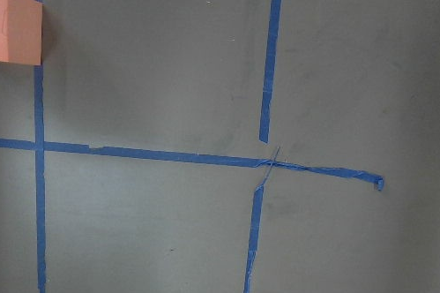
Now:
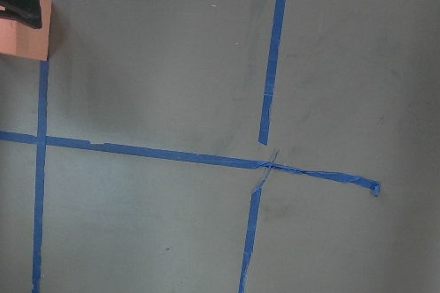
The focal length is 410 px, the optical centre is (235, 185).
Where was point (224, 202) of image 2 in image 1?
[226, 202]
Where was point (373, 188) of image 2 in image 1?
[376, 182]
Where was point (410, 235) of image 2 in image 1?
[415, 228]
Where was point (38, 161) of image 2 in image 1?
[37, 166]
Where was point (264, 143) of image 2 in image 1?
[265, 141]
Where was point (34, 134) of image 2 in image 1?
[32, 140]
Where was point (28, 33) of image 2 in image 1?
[20, 38]
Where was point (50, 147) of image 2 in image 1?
[49, 153]
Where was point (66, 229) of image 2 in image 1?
[69, 233]
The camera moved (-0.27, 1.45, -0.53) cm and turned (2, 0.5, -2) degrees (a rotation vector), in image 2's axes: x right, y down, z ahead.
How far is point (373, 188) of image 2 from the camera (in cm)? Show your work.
Same point in image 1: (376, 182)
Lens distortion: small
Without the rotation = (376, 182) rotated by (-2, -0.5, 2) degrees = (372, 201)
Shift in y = 201 - 188 = 13 px
Pixels from centre = 201 - 185 = 16 px
Depth = (focal length · move down - pixels from centre · move ahead) / shift = (410 · 1.45 - 16 · (-0.53)) / 13 = (594.5 - (-8.48)) / 13 = 602.98 / 13 = 46.4 cm
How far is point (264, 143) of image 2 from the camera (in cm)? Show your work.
Same point in image 1: (265, 141)
Lens distortion: small
Without the rotation = (265, 141) rotated by (-2, -0.5, 2) degrees = (263, 156)
Shift in y = 156 - 143 = 13 px
Pixels from centre = 156 - 185 = -29 px
Depth = (focal length · move down - pixels from centre · move ahead) / shift = (410 · 1.45 - (-29) · (-0.53)) / 13 = (594.5 - 15.37) / 13 = 579.13 / 13 = 44.5 cm
